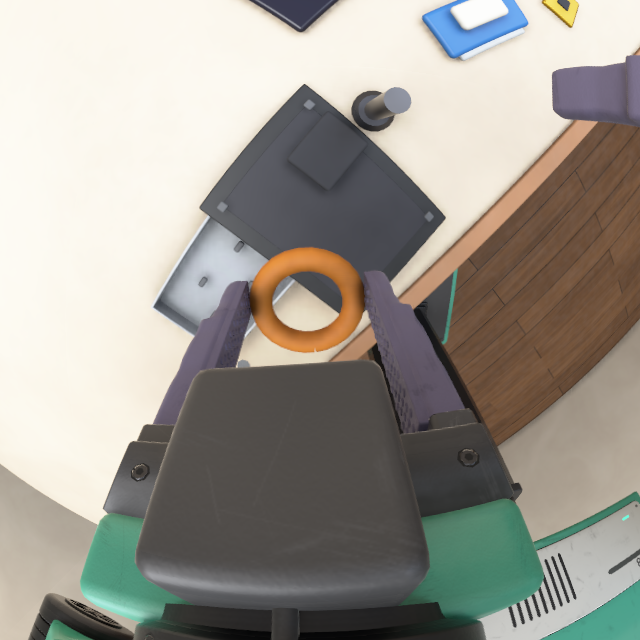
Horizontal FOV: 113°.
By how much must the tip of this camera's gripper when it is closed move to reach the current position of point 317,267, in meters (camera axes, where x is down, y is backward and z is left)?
(-0.009, 0.018, -0.006)

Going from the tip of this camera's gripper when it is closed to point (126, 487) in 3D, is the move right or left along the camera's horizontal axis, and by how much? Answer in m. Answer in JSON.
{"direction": "left", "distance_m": 0.033}

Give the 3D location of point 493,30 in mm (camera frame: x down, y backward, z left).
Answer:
(-263, -179, -158)

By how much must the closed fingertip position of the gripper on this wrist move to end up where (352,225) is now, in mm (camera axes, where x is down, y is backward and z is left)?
(-67, -106, -35)

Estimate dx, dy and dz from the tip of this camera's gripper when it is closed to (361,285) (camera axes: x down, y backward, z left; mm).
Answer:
(-1, 10, -27)

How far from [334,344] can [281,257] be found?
55 millimetres

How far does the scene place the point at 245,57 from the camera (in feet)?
0.676

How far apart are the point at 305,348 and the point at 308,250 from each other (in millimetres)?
54

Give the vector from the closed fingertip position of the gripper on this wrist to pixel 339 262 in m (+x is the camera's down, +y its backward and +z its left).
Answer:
(-0.011, 0.017, -0.016)

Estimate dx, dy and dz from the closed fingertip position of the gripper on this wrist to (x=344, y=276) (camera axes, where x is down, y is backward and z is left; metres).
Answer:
(-0.005, 0.015, -0.019)

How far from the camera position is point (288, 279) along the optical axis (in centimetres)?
30.9

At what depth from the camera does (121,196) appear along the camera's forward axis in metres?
0.261

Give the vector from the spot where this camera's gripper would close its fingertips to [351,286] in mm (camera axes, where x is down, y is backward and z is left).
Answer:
(-1, 12, -22)

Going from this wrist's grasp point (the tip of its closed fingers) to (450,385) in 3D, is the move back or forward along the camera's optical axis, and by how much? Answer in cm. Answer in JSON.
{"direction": "back", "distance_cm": 8.0}

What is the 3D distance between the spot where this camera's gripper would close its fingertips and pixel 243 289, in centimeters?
3.3

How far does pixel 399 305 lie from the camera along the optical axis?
129 mm

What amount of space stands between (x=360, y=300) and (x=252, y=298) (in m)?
0.054

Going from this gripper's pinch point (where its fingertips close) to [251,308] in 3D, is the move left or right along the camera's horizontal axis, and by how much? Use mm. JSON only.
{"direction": "left", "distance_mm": 28}

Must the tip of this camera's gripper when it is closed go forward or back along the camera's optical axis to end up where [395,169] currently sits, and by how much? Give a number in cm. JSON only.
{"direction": "forward", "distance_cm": 9.2}

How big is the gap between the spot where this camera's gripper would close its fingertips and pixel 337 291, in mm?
131
